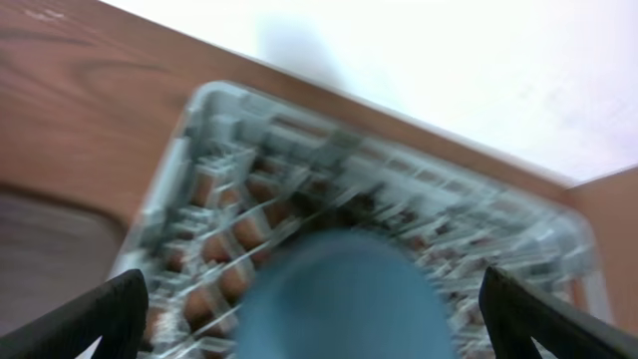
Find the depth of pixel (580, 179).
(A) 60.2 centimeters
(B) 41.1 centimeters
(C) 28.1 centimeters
A

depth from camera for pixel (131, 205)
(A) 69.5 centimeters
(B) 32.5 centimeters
B

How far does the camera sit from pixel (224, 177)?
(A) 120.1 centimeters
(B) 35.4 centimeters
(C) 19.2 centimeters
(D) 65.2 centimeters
B

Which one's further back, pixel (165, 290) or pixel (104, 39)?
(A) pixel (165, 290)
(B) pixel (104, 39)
B

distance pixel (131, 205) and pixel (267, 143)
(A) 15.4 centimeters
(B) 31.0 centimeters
A

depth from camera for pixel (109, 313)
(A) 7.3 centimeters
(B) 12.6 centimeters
A

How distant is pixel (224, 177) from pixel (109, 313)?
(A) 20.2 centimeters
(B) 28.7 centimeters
B

